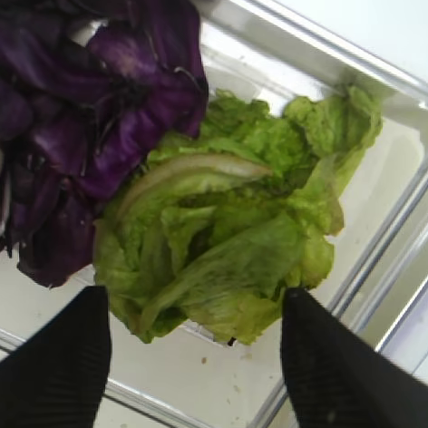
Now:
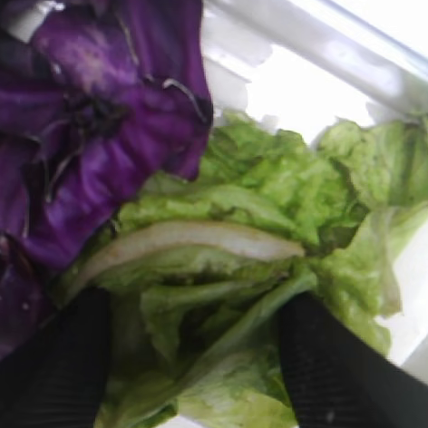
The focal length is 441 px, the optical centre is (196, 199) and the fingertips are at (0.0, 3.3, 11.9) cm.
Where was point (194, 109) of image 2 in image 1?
[195, 85]
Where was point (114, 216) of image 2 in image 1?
[142, 162]
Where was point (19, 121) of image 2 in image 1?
[82, 94]
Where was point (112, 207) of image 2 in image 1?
[141, 156]
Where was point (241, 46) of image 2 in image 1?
[227, 47]
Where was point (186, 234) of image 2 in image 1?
[193, 161]
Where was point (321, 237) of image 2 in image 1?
[286, 178]
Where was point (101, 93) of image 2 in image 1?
[133, 79]
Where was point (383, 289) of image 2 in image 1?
[330, 212]
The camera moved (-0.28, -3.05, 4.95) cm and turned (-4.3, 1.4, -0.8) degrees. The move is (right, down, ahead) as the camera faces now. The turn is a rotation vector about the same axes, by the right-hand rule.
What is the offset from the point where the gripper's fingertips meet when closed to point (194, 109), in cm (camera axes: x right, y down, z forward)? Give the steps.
Same point in image 1: (195, 85)
Lens distortion: small
With the camera's turn undone = (195, 85) rotated by (4.3, -1.4, 0.8) degrees = (186, 49)
Shift in y = 49 - 109 = -60 px
Pixels from centre = 49 - 199 = -150 px
Depth = (focal length * move down - pixels from centre * move ahead) / shift = (441 * (-3.05) - (-150) * 4.95) / (-60) = (-1345.05 - (-742.5)) / (-60) = -602.55 / (-60) = 10.0 cm
Right of the camera = (x - centre x) * depth / focal length = (194 - 196) * 10.0 / 441 = 0.0 cm
Down from the camera = (y - centre y) * depth / focal length = (109 - 199) * 10.0 / 441 = -2.0 cm
From the fingertips = (right, down, depth) - fingertips = (0.0, -2.0, 10.0) - (0.0, 3.3, 11.9) = (0.0, -5.3, -1.9) cm
Would the fingertips close on that exact spot? no
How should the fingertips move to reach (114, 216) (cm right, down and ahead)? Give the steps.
Same point in image 1: (142, 162)
Lens distortion: small
With the camera's turn undone = (142, 162) rotated by (4.3, -1.4, 0.8) degrees = (131, 127)
Shift in y = 127 - 216 = -89 px
Pixels from centre = 127 - 199 = -72 px
Depth = (focal length * move down - pixels from centre * move ahead) / shift = (441 * (-3.05) - (-72) * 4.95) / (-89) = (-1345.05 - (-356.4)) / (-89) = -988.65 / (-89) = 11.1 cm
Right of the camera = (x - centre x) * depth / focal length = (114 - 196) * 11.1 / 441 = -2.1 cm
Down from the camera = (y - centre y) * depth / focal length = (216 - 199) * 11.1 / 441 = 0.4 cm
From the fingertips = (right, down, depth) - fingertips = (-2.1, 0.4, 11.1) - (0.0, 3.3, 11.9) = (-2.1, -2.9, -0.8) cm
Would the fingertips close on that exact spot? no
